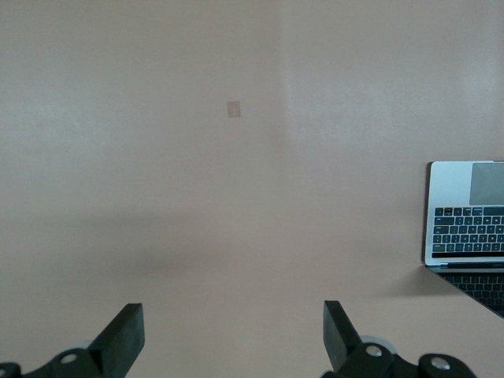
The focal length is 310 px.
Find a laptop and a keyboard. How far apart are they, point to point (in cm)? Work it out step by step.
Laptop: pixel (465, 204), depth ≈ 59.7 cm
Keyboard: pixel (473, 228), depth ≈ 60.4 cm
Difference in the image plane ≈ 5.4 cm
Depth difference = 60.4 − 59.7 = 0.7 cm
Total distance = √(difference in the image plane² + depth difference²) = √(5.4² + 0.7²) = 5.4 cm
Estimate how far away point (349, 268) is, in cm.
61.0
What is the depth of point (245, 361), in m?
0.63
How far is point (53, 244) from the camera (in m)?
0.59
